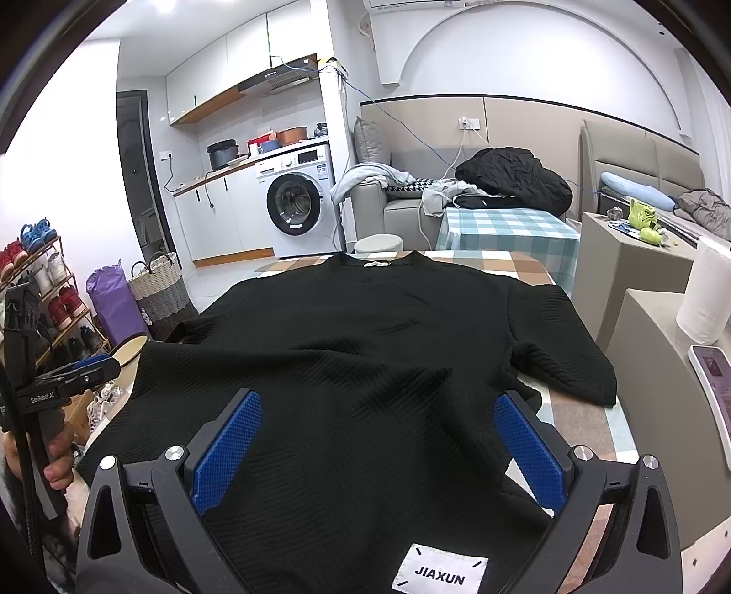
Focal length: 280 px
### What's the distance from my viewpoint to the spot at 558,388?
267 mm.

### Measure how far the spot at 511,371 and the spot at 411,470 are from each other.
160 mm.

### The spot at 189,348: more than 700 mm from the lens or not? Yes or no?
No.

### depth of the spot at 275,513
183 mm.

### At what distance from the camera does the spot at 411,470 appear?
215 mm.

